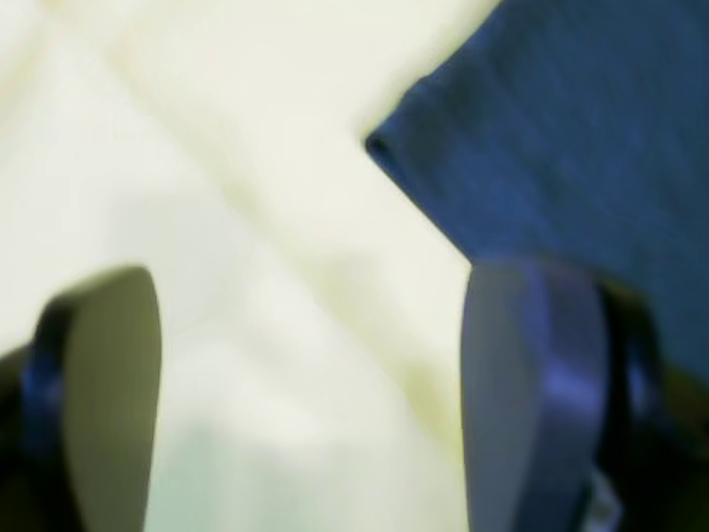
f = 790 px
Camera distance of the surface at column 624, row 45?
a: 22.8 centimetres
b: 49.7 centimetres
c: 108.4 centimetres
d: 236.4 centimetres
a: 22.8 centimetres
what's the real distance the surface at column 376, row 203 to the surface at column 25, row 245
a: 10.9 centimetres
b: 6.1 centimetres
a: 10.9 centimetres
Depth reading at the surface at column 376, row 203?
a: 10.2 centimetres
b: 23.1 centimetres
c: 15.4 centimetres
b: 23.1 centimetres
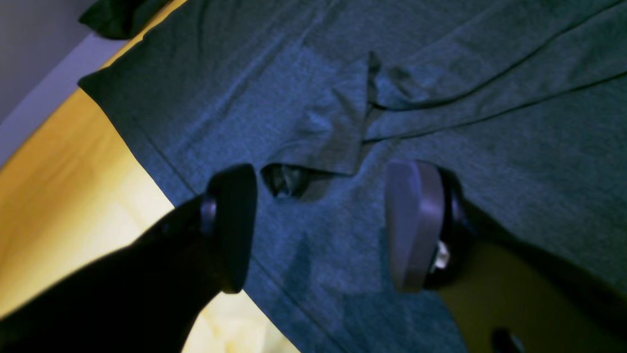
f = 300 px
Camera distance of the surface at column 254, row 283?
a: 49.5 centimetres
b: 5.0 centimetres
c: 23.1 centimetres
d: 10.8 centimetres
c: 23.1 centimetres
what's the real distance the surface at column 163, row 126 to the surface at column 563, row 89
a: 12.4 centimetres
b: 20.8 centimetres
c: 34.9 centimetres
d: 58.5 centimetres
c: 34.9 centimetres
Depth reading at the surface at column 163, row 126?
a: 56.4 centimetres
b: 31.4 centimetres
b: 31.4 centimetres
